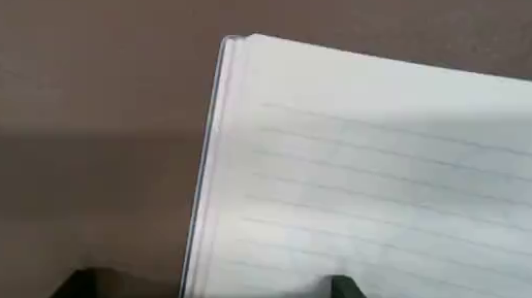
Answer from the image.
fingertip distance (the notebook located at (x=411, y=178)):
0.081 m.
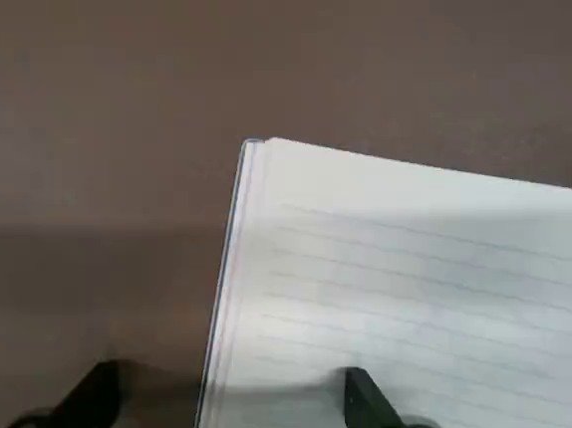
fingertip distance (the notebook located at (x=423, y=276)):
0.081 m.
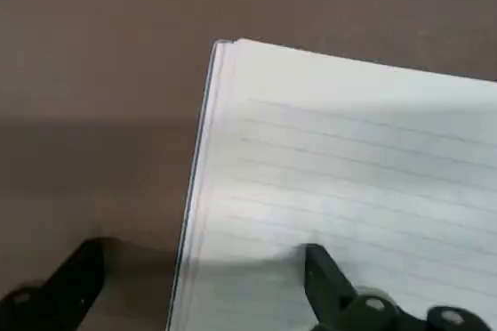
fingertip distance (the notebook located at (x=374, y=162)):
0.081 m.
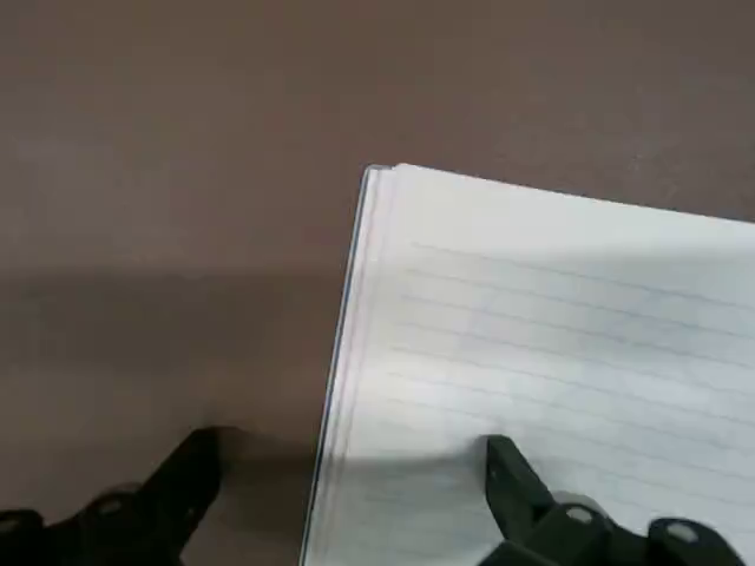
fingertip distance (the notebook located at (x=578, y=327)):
0.081 m.
